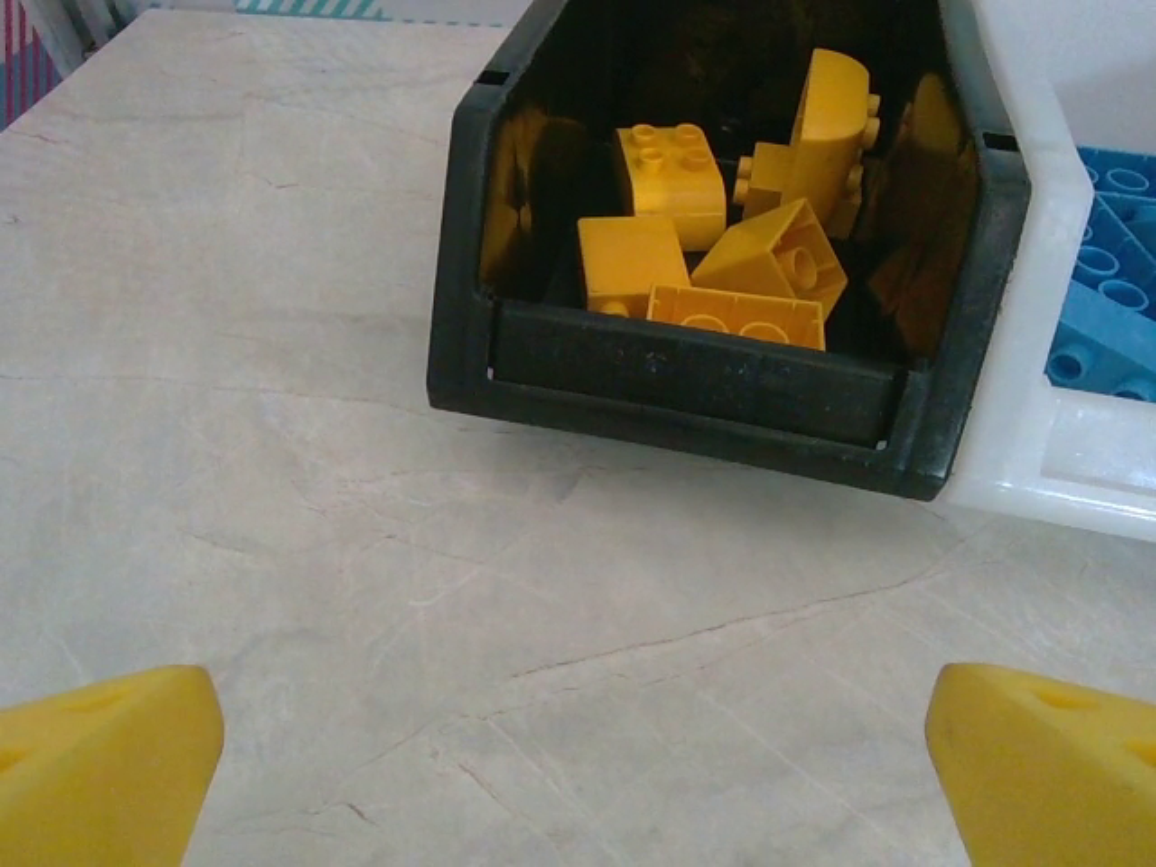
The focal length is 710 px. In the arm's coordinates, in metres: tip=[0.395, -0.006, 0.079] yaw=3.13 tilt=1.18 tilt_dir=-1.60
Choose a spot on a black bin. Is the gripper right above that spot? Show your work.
Black bin: pixel (687, 371)
Spot straight below the gripper: (561, 819)
Error right in the image ≈ 0.028 m
Error up in the image ≈ 0.082 m
Image right, in the arm's axes = (cos(yaw), sin(yaw)) = (cos(3.13), sin(3.13)) = (-1.000, 0.012)
Image up, in the arm's axes = (-sin(yaw), cos(yaw)) = (-0.012, -1.000)
Move = error right * image right + error up * image up = 0.028 * (-1.000, 0.012) + 0.082 * (-0.012, -1.000) = (-0.029, -0.082) m
Target = tip + move = (0.395, -0.006) + (-0.029, -0.082) = (0.366, -0.088) m
Distance to move = sqrt((-0.029)^2 + (-0.082)^2) = 0.087 m
Lined up (within 0.02 m)? 0.087 >= 0.02, so no
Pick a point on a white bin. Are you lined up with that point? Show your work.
White bin: pixel (1057, 461)
Spot straight below the gripper: (561, 819)
Error right in the image ≈ 0.104 m
Error up in the image ≈ 0.058 m
Image right, in the arm's axes = (cos(yaw), sin(yaw)) = (cos(3.13), sin(3.13)) = (-1.000, 0.012)
Image up, in the arm's axes = (-sin(yaw), cos(yaw)) = (-0.012, -1.000)
Move = error right * image right + error up * image up = 0.104 * (-1.000, 0.012) + 0.058 * (-0.012, -1.000) = (-0.105, -0.057) m
Target = tip + move = (0.395, -0.006) + (-0.105, -0.057) = (0.290, -0.063) m
Distance to move = sqrt((-0.105)^2 + (-0.057)^2) = 0.119 m
Lined up (within 0.02 m)? 0.119 >= 0.02, so no
